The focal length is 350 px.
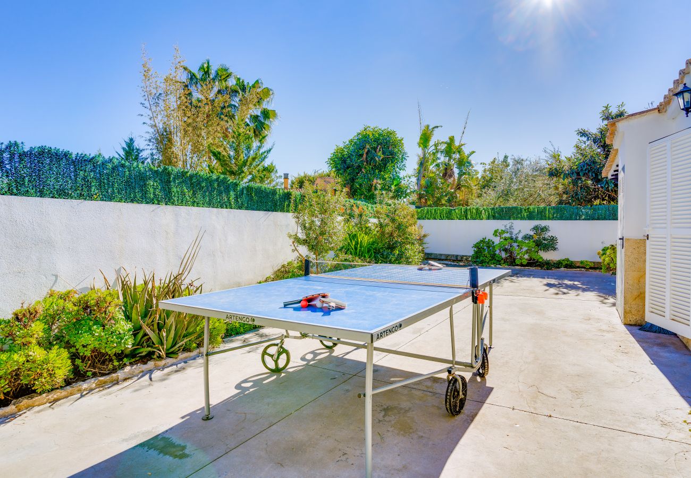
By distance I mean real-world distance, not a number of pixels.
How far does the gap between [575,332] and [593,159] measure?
1238 centimetres

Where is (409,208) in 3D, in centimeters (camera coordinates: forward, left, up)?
(1088, -199, 95)

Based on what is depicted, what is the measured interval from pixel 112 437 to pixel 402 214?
9.00 m

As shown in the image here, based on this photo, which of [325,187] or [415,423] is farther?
[325,187]

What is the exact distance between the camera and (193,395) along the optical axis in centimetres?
353

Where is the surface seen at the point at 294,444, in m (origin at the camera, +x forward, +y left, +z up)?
(2.68, 0.39, -1.58)

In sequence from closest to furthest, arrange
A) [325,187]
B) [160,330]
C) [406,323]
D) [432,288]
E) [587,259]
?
[406,323], [432,288], [160,330], [325,187], [587,259]

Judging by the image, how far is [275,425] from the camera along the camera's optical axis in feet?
9.72

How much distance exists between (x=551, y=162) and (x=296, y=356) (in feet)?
63.8

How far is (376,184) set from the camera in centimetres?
2052

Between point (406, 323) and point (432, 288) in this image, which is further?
point (432, 288)

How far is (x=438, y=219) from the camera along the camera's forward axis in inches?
651

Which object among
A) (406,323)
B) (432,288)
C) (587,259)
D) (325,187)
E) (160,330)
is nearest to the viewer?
(406,323)

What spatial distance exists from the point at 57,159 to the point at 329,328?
4.77 meters

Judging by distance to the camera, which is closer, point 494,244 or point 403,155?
point 494,244

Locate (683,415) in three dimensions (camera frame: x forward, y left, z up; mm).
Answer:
(3043, -2938, -1532)

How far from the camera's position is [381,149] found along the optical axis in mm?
21047

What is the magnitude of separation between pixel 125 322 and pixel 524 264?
551 inches

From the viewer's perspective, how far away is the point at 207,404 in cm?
303

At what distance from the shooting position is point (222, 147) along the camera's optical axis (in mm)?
12844

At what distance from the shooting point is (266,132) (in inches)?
770

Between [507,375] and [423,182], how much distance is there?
18.6 meters

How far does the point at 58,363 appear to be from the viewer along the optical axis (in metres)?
3.44
